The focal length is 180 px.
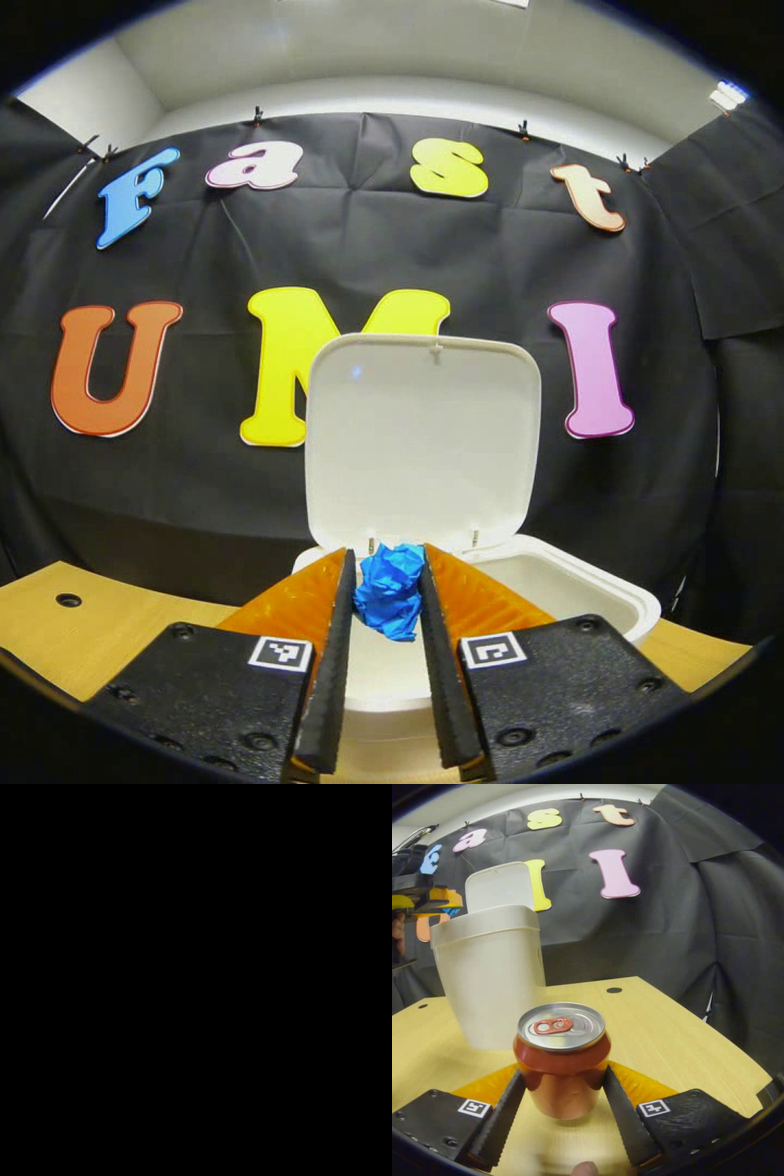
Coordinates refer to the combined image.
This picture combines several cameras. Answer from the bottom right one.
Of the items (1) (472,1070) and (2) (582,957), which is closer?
(1) (472,1070)

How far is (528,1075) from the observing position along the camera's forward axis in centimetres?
9.3

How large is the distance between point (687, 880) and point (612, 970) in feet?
2.05

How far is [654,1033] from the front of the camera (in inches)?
13.12

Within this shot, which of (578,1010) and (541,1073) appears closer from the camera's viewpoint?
(541,1073)

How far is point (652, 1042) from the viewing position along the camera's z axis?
30.6cm

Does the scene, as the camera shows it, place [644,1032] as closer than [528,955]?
No

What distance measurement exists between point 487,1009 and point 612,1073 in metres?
0.27

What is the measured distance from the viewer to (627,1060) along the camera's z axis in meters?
0.26

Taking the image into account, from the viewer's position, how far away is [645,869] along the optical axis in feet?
1.97

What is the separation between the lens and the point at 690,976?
737mm

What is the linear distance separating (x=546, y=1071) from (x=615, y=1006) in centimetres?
41.8

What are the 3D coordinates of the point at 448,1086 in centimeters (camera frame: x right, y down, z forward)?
(-23.1, 20.7, 17.4)

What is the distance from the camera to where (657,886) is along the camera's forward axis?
2.058 ft

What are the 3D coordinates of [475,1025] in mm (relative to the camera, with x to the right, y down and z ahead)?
(-221, 102, 289)

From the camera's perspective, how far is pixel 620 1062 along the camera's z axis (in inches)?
10.38

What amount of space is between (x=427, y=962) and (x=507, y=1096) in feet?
3.44
